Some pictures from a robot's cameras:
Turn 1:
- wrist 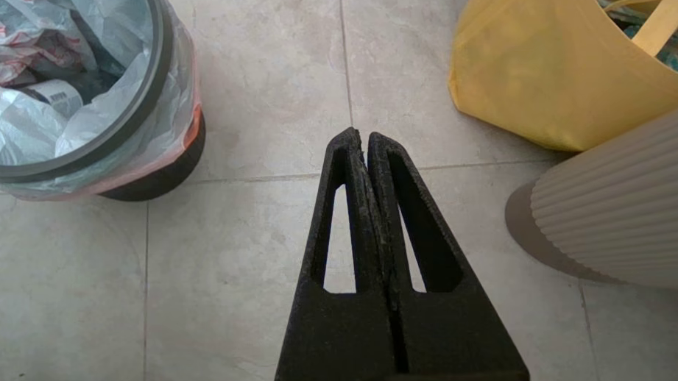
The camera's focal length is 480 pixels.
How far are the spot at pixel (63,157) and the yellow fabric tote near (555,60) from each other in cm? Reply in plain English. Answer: 52.5 cm
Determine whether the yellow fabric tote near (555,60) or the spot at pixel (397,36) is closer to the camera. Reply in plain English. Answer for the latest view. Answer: The yellow fabric tote near (555,60) is closer.
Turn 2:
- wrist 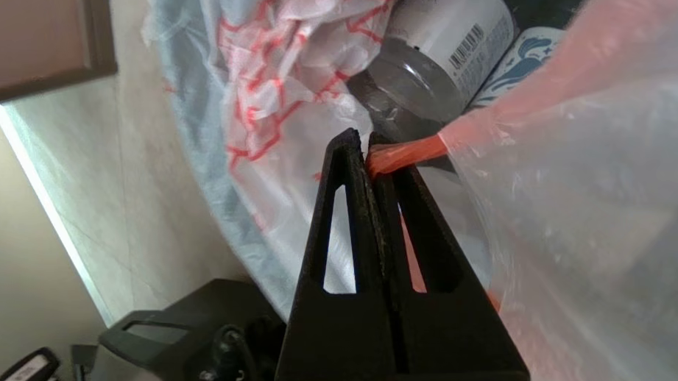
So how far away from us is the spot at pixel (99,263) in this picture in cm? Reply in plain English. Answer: About 102.4 cm.
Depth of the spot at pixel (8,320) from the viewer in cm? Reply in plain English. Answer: Maybe 110.3 cm.
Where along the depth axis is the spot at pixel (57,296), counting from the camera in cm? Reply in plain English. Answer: The depth is 116.2 cm.
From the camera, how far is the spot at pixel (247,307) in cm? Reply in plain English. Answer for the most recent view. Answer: About 52.4 cm from the camera.
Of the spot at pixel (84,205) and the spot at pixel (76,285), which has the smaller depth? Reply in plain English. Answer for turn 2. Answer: The spot at pixel (84,205), I think.
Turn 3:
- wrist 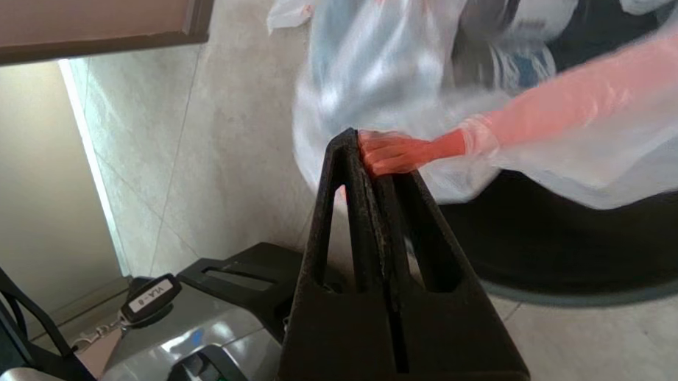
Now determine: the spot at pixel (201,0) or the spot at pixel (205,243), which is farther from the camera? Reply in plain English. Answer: The spot at pixel (205,243) sits farther back.
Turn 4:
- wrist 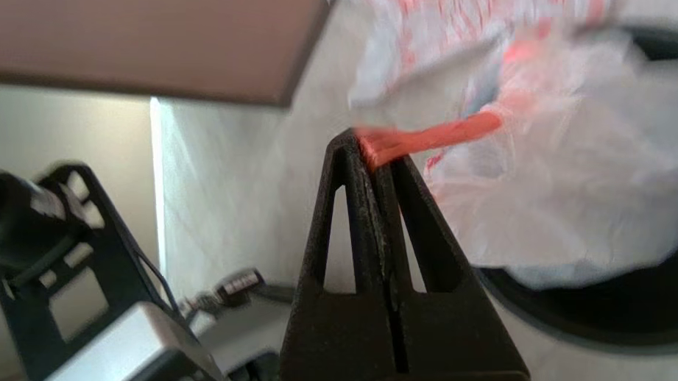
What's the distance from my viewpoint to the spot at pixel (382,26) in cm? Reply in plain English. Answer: I'd estimate 73.7 cm.
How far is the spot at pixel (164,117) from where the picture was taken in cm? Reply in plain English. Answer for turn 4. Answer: The depth is 123.7 cm.
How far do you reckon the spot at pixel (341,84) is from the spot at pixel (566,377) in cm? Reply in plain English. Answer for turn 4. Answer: 57.0 cm
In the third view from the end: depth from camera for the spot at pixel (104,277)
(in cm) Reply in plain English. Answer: It's 103.7 cm away.
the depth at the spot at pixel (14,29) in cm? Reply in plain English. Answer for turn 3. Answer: About 54.0 cm from the camera.
